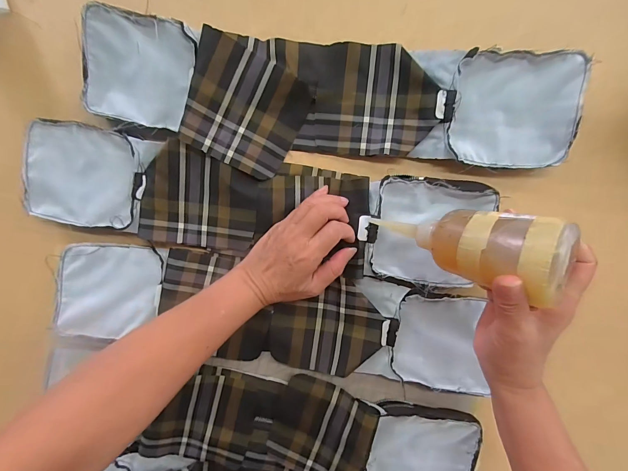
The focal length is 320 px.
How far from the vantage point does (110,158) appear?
1.199 feet

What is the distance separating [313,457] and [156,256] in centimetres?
31.0

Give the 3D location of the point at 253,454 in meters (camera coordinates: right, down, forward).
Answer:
(-0.074, 0.269, 0.386)

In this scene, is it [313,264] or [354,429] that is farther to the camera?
[354,429]

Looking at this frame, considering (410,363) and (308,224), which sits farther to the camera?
(410,363)

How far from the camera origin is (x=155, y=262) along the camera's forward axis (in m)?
0.379

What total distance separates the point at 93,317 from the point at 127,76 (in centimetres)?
28.4

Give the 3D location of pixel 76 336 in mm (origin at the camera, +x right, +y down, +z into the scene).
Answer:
(-282, 121, 376)

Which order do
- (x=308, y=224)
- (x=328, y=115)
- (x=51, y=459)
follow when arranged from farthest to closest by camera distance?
1. (x=328, y=115)
2. (x=308, y=224)
3. (x=51, y=459)

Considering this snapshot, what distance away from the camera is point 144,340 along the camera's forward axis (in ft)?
0.859

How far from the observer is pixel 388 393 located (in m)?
0.398

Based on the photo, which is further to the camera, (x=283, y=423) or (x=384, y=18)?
(x=283, y=423)

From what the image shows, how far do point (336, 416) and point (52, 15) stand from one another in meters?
0.573

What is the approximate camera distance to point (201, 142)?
35.3 centimetres

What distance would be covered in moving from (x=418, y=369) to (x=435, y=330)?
50 millimetres

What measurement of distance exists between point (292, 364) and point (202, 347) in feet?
0.425

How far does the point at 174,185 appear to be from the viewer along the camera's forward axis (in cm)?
36.6

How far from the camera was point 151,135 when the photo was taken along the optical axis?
0.361 m

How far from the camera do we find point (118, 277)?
38.5cm

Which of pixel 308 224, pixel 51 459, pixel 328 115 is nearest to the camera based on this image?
pixel 51 459

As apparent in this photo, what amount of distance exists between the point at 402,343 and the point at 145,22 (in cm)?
45.0

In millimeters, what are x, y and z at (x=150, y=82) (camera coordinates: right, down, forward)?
(-181, -169, 357)

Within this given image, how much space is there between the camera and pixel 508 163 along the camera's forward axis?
1.137ft
